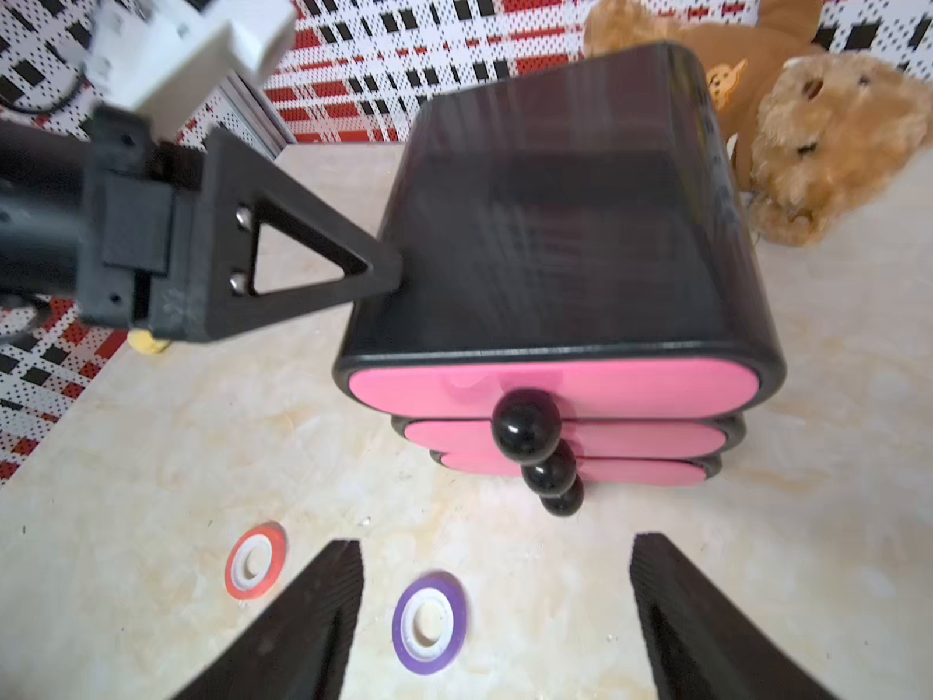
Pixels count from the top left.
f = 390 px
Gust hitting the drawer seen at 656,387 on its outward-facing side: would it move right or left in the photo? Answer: Left
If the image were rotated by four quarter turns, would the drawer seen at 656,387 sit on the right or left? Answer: Right
